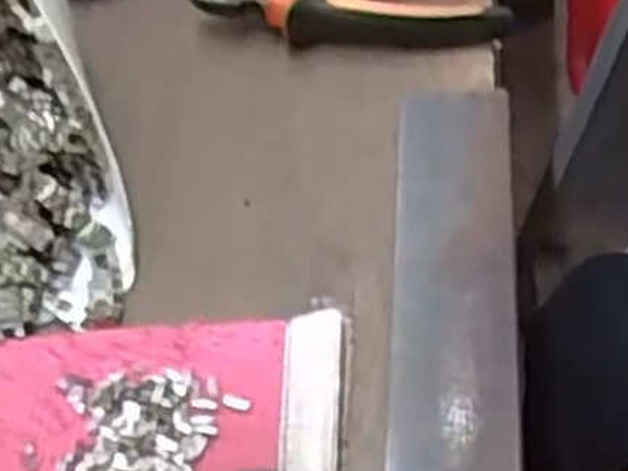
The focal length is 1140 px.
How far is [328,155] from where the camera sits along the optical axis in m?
0.521

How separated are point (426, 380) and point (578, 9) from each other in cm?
109.8

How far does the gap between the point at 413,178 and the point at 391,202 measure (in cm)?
1.4

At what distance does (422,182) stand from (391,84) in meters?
0.074

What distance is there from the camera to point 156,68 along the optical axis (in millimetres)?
562

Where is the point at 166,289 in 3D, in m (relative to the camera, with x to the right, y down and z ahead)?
(-0.061, 0.023, 0.487)

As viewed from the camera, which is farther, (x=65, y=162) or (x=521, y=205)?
(x=521, y=205)

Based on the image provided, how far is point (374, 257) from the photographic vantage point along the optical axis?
1.539ft

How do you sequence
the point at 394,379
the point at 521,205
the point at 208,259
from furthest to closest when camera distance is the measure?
1. the point at 521,205
2. the point at 208,259
3. the point at 394,379

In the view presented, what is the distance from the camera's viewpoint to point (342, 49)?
21.71 inches

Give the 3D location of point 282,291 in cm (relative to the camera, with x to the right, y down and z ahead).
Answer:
(-1.3, 2.3, 47.6)

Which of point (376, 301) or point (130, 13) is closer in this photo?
point (376, 301)

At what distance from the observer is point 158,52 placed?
56.8 centimetres

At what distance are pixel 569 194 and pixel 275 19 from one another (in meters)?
0.560

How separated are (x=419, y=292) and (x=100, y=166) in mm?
155

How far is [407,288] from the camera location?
1.500 ft

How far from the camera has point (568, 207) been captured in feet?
3.520

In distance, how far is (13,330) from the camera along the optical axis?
0.477m

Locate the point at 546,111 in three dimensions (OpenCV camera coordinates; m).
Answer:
(0.297, -0.158, 1.437)

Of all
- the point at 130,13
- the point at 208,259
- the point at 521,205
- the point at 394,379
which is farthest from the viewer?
the point at 521,205

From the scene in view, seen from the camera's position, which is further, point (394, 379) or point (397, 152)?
point (397, 152)

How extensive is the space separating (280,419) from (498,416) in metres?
0.081

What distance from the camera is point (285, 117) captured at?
54.0 centimetres
